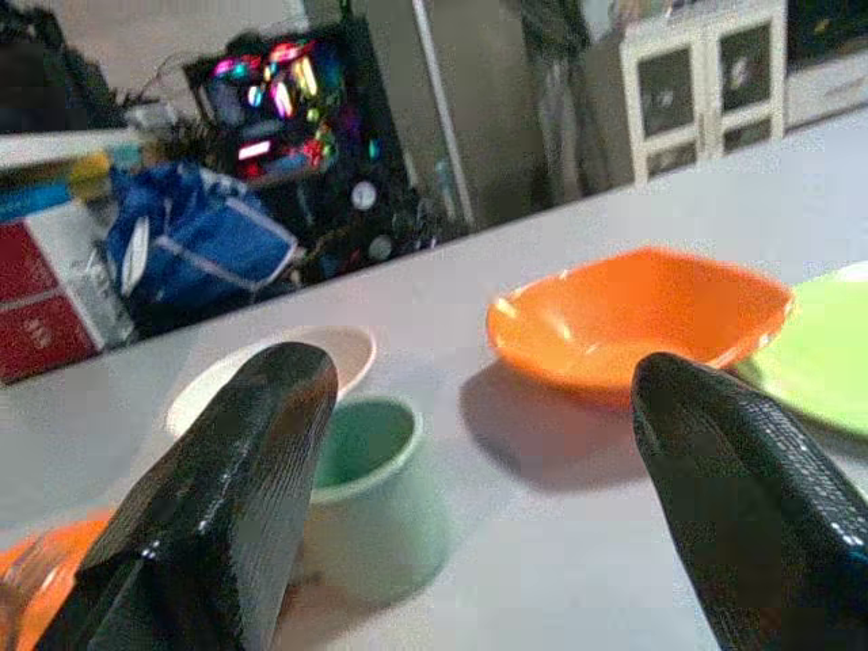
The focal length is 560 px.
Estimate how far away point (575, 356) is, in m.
0.44
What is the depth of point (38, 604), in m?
0.32
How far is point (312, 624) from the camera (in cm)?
28.0
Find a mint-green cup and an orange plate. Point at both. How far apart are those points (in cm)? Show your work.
Mint-green cup: pixel (377, 522), depth ≈ 25.8 cm
Orange plate: pixel (577, 328), depth ≈ 45.3 cm
Gap across the image ≈ 16.5 cm
Depth gap = 45.3 - 25.8 = 19.5 cm
Distance = √(gap across the image² + depth gap²) = √(16.5² + 19.5²) = 25.5 cm
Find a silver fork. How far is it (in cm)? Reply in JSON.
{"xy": [37, 562], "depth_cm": 34.6}
